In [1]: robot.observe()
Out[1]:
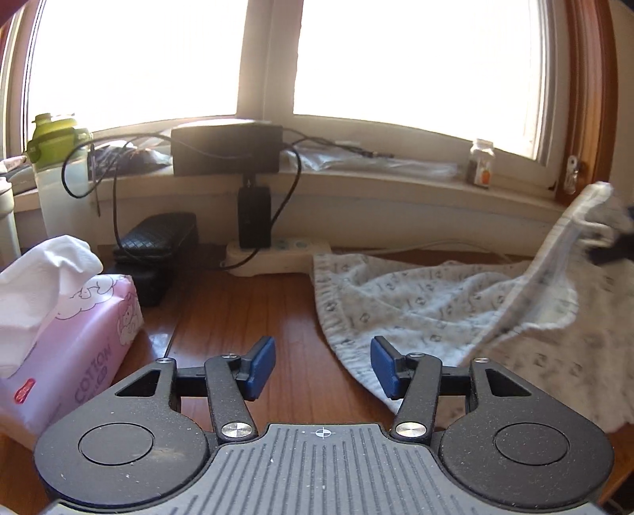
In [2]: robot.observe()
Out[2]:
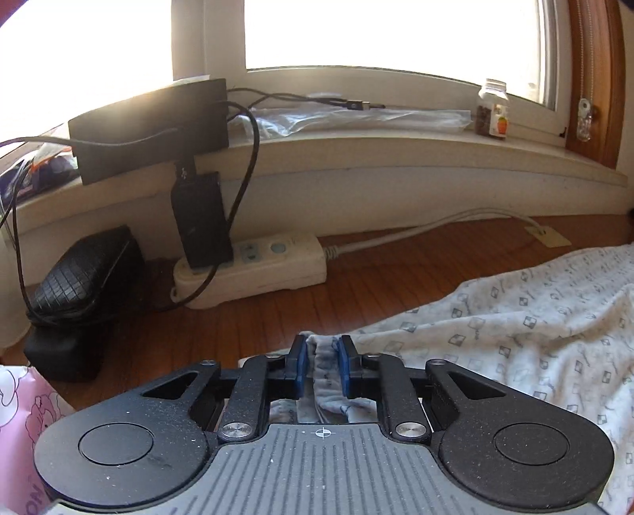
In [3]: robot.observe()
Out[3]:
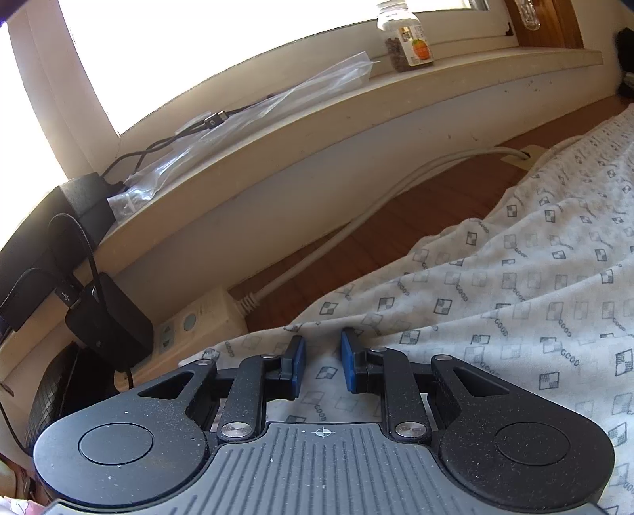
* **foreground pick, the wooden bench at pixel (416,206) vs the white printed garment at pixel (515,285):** white printed garment
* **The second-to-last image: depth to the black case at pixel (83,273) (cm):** 16.9
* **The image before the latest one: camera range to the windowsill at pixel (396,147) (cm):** 24.6
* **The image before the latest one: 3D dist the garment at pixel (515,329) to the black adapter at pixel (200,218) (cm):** 23.5
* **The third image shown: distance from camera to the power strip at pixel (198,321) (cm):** 20.2
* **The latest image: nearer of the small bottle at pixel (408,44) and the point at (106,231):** point at (106,231)
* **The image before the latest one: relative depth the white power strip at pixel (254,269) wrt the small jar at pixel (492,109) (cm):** -8.2
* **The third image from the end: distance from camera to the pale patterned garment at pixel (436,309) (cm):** 28.9
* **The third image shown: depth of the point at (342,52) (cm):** 27.9
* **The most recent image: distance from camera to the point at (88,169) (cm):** 24.3
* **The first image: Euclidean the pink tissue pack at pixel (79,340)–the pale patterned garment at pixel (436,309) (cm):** 31.0
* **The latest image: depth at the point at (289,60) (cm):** 26.8
